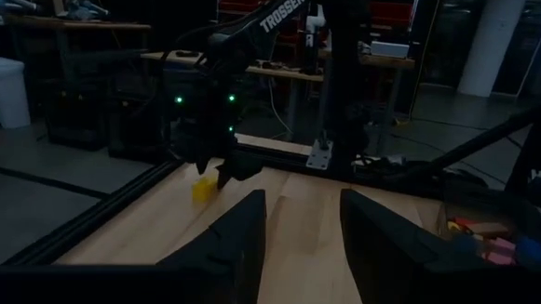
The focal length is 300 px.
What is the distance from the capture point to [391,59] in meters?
2.408

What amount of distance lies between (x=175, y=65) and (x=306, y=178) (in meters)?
2.796

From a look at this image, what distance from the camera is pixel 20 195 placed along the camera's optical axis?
6.527 ft

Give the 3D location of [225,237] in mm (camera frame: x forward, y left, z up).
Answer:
(69, 10, -20)

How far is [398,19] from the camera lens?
3.434m

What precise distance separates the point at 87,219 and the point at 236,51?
14.07 inches

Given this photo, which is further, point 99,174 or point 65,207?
point 99,174

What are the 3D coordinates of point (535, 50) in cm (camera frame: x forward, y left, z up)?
(465.9, -421.5, 161.3)

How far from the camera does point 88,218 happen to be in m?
0.490

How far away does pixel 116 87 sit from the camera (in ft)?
8.892

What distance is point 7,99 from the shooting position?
287.7 centimetres

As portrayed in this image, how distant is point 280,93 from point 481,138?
2945mm

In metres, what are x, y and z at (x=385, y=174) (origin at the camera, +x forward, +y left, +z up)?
(0.717, -0.275, -0.054)

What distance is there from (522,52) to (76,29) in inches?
246.29

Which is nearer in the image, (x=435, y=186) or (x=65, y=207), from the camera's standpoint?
(x=435, y=186)

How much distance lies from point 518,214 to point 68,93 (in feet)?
10.046

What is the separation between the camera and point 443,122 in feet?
13.287

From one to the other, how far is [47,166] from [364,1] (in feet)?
8.767

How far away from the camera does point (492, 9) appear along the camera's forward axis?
4393mm

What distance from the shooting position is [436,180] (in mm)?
694

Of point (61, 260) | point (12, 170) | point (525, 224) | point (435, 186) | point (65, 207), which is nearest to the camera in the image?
point (61, 260)

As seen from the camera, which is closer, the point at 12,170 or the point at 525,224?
the point at 525,224

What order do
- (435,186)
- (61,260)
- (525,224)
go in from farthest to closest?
1. (435,186)
2. (525,224)
3. (61,260)
